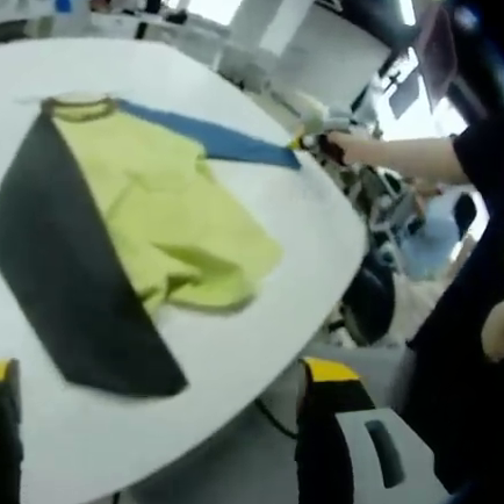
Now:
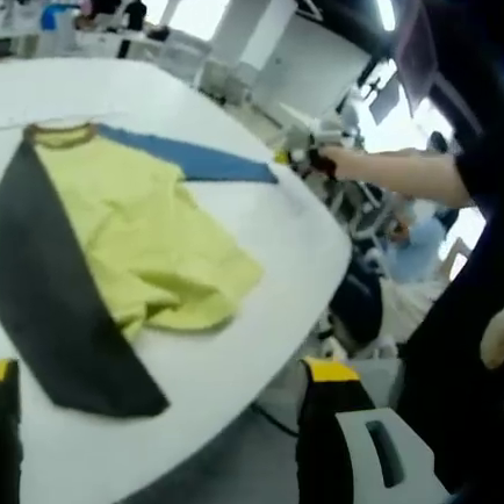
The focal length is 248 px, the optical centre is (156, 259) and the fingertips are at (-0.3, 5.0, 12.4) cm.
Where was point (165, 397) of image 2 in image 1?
[183, 376]
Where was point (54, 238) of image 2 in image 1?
[73, 207]
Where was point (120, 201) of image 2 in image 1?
[140, 173]
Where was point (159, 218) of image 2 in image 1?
[180, 192]
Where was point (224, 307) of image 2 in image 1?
[245, 285]
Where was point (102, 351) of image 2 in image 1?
[122, 324]
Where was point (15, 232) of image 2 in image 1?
[33, 201]
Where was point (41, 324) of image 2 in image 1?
[57, 296]
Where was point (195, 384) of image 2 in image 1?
[215, 363]
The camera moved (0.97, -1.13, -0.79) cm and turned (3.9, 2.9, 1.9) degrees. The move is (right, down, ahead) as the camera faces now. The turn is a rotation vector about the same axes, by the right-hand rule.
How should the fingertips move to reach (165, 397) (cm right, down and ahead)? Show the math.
In image 1: (183, 376)
Lens distortion: too large to triangulate
Depth: about 20.5 cm
Right of the camera: about 0.8 cm
Down from the camera: about 12.9 cm
Offset = (right, down, depth) - fingertips = (0.8, 12.9, 20.5) - (-0.3, 5.0, 12.4) = (1.1, 7.9, 8.1) cm
Would closing now pinch that exact spot? no
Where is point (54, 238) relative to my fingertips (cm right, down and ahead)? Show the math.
In image 1: (73, 207)
Lens distortion: too large to triangulate
Depth: about 23.5 cm
Right of the camera: about -10.4 cm
Down from the camera: about -2.1 cm
Offset = (right, down, depth) - fingertips = (-10.4, -2.1, 23.5) - (-0.3, 5.0, 12.4) = (-10.1, -7.1, 11.1) cm
Would closing now pinch that exact spot? no
